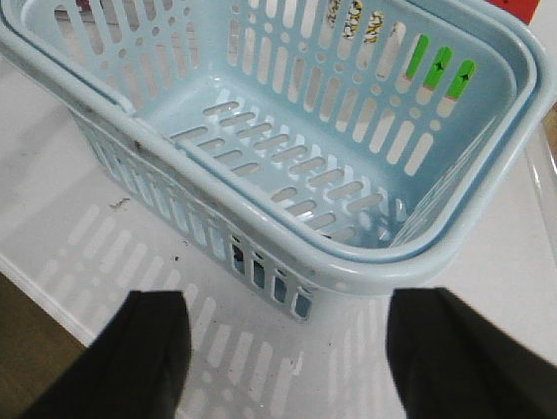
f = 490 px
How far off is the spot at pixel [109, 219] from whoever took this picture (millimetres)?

424 mm

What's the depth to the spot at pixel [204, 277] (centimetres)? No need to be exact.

40 cm

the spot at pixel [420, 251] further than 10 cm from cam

yes

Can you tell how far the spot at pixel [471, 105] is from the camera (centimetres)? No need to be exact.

35 cm

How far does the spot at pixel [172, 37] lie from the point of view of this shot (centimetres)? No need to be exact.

53 cm

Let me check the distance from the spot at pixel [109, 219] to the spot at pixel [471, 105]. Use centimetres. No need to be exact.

31 cm

